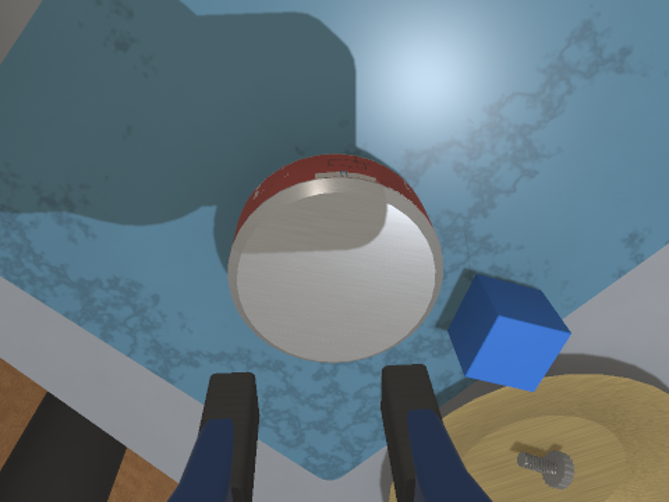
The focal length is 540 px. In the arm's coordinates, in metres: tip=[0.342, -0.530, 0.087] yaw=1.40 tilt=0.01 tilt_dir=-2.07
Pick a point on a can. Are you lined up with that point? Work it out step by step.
Can: at (335, 260)
Spot straight below the gripper: (314, 237)
Offset right in the picture ≈ 0.007 m
Offset up in the picture ≈ -0.010 m
Picture right, in the arm's axes = (cos(yaw), sin(yaw)) = (cos(1.40), sin(1.40)) = (0.170, 0.985)
Picture up, in the arm's axes = (-sin(yaw), cos(yaw)) = (-0.985, 0.170)
Move = offset right · picture right + offset up · picture up = 0.007 · (0.170, 0.985) + (-0.010) · (-0.985, 0.170) = (0.011, 0.005) m
New position = tip + move = (0.342, -0.530) + (0.011, 0.005) = (0.353, -0.525) m
Length of the move = √(0.011² + 0.005²) = 0.012 m
Lined up (within 0.02 m)? 0.012 < 0.02, so yes
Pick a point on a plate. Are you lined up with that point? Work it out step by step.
Plate: at (590, 427)
Spot straight below the gripper: (314, 237)
Offset right in the picture ≈ 0.145 m
Offset up in the picture ≈ -0.137 m
Picture right, in the arm's axes = (cos(yaw), sin(yaw)) = (cos(1.40), sin(1.40)) = (0.170, 0.985)
Picture up, in the arm's axes = (-sin(yaw), cos(yaw)) = (-0.985, 0.170)
Move = offset right · picture right + offset up · picture up = 0.145 · (0.170, 0.985) + (-0.137) · (-0.985, 0.170) = (0.160, 0.120) m
New position = tip + move = (0.342, -0.530) + (0.160, 0.120) = (0.502, -0.410) m
Length of the move = √(0.160² + 0.120²) = 0.200 m
Lined up (within 0.02 m)? 0.200 ≥ 0.02, so no
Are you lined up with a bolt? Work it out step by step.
Bolt: at (551, 467)
Spot straight below the gripper: (314, 237)
Offset right in the picture ≈ 0.122 m
Offset up in the picture ≈ -0.154 m
Picture right, in the arm's axes = (cos(yaw), sin(yaw)) = (cos(1.40), sin(1.40)) = (0.170, 0.985)
Picture up, in the arm's axes = (-sin(yaw), cos(yaw)) = (-0.985, 0.170)
Move = offset right · picture right + offset up · picture up = 0.122 · (0.170, 0.985) + (-0.154) · (-0.985, 0.170) = (0.172, 0.094) m
New position = tip + move = (0.342, -0.530) + (0.172, 0.094) = (0.514, -0.436) m
Length of the move = √(0.172² + 0.094²) = 0.196 m
Lined up (within 0.02 m)? 0.196 ≥ 0.02, so no
